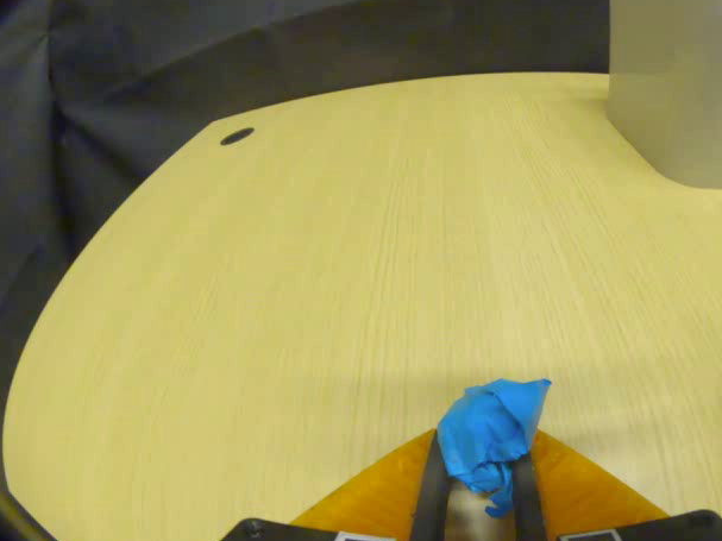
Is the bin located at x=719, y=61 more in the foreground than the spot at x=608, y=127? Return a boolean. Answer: true
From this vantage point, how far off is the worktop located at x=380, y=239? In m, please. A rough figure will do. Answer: 0.27 m
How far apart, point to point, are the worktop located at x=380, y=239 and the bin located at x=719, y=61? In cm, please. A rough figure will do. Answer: 29 cm
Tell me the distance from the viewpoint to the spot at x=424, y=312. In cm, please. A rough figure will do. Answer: 21 cm
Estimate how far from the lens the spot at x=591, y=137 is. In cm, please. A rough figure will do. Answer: 31 cm
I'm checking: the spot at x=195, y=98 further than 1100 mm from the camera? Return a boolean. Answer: false
